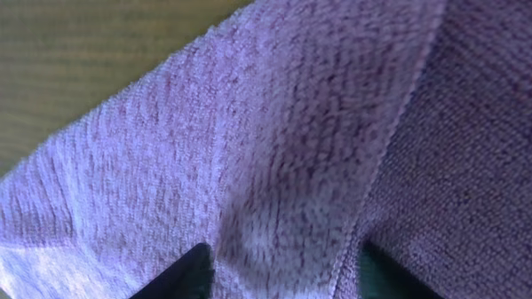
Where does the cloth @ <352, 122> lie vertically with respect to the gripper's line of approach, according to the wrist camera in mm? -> Up 46 mm.
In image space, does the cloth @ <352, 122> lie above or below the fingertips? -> Above.
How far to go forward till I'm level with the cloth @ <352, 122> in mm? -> About 8 mm.
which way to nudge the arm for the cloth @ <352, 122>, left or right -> Right.
